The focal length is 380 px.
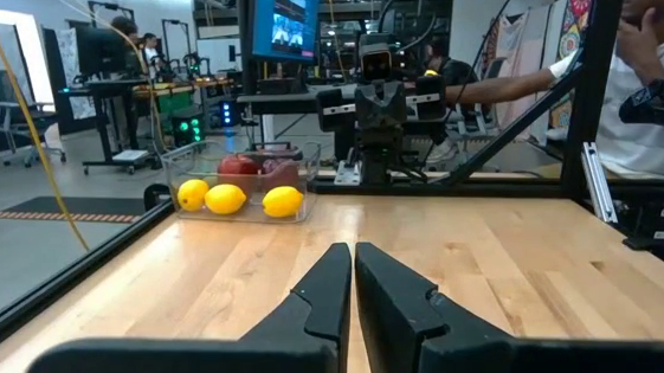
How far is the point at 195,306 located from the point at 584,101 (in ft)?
2.343

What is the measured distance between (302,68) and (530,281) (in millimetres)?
1421

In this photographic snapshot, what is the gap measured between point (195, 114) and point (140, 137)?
791mm

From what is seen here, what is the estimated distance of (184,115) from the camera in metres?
4.984

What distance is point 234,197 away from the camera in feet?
2.106

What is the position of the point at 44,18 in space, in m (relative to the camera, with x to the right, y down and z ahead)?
(-3.631, -2.122, 4.721)

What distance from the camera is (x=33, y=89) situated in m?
4.732

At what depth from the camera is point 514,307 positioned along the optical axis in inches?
15.98

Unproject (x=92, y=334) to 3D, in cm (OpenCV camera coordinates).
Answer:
(-23.5, 14.6, 36.0)

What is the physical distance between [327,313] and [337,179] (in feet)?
2.403

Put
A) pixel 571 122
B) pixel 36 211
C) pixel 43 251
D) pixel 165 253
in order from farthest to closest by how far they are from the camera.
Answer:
1. pixel 36 211
2. pixel 43 251
3. pixel 571 122
4. pixel 165 253

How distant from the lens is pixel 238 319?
385 millimetres

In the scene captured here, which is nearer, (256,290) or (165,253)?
(256,290)

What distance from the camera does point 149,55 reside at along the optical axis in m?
4.645

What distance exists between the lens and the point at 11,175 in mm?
4143

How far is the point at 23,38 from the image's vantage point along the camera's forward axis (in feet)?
15.129

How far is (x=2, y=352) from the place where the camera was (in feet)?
1.101

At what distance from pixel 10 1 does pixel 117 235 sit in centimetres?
575.5

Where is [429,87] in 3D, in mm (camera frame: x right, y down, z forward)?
(145, -149, 589)

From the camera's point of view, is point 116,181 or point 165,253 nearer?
point 165,253

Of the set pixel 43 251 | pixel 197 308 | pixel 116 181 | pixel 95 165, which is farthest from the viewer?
pixel 95 165

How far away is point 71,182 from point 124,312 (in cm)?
422.5

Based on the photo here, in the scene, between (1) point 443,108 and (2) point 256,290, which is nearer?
(2) point 256,290
